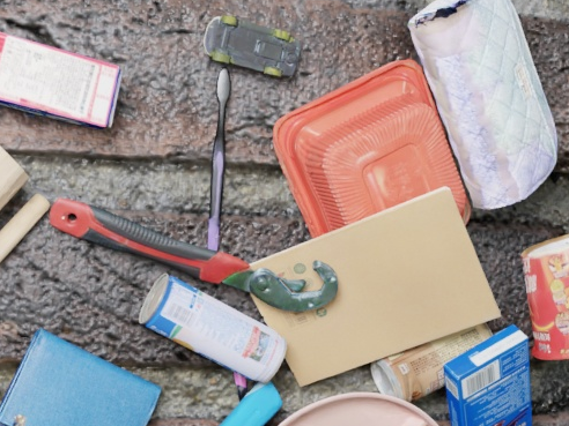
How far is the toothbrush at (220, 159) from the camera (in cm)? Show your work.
Opposite edges: (224, 67), (213, 250)
Real span across the line of sight ≈ 17.2 cm
Span in pixels = √((224 − 213)² + (250 − 67)²) = 183 px
Focal length ≈ 1060 px
Distance = focal length × real span / span in pixels = 1060 × 17.2 / 183 = 99.6 cm
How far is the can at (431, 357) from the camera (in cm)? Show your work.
Opposite edges: (372, 376), (492, 334)
Real span across the line of sight ≈ 12.8 cm
Span in pixels = √((492 − 372)² + (376 − 334)²) = 127 px
Distance = focal length × real span / span in pixels = 1060 × 12.8 / 127 = 106.8 cm
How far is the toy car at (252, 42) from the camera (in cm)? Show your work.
Opposite edges: (204, 34), (300, 58)
Real span across the line of sight ≈ 9.1 cm
Span in pixels = √((300 − 204)² + (58 − 34)²) = 99 px
Distance = focal length × real span / span in pixels = 1060 × 9.1 / 99 = 97.4 cm
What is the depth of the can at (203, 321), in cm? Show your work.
Opposite edges: (146, 293), (282, 362)
Real span across the line of sight ≈ 14.3 cm
Span in pixels = √((282 − 146)² + (362 − 293)²) = 153 px
Distance = focal length × real span / span in pixels = 1060 × 14.3 / 153 = 99.1 cm
